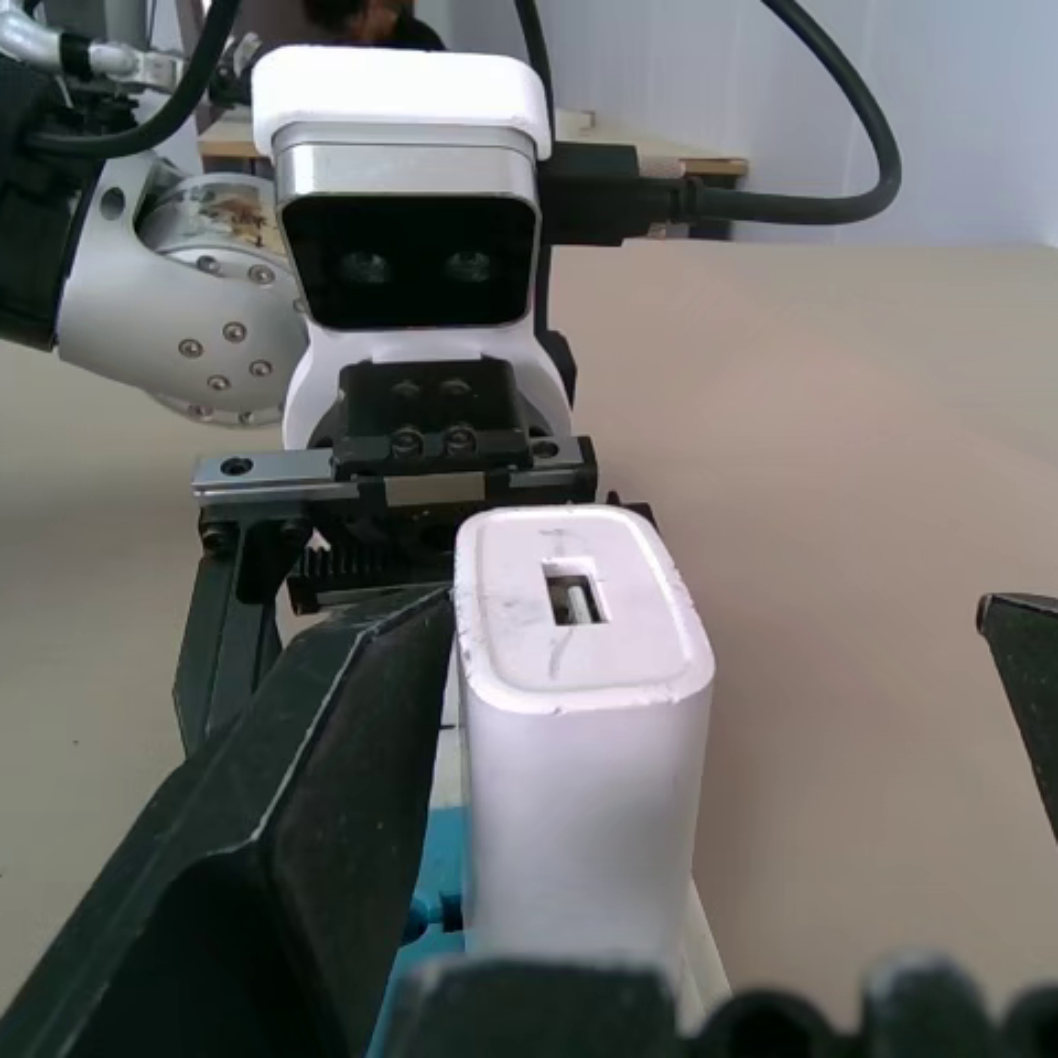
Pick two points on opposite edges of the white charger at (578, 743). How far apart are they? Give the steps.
Physical size: about 2.2 cm
Edges: (466, 747), (704, 739)
Size in pixels = sqrt((704 - 466)^2 + (747 - 739)^2) = 238 px
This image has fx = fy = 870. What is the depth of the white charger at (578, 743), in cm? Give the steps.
Distance = focal length * physical size / size in pixels = 870 * 2.2 / 238 = 8.0 cm
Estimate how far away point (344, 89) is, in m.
0.134
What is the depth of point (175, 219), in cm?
21.4
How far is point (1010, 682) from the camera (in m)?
0.096
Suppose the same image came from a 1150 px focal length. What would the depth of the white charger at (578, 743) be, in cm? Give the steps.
Distance = focal length * physical size / size in pixels = 1150 * 2.2 / 238 = 10.6 cm
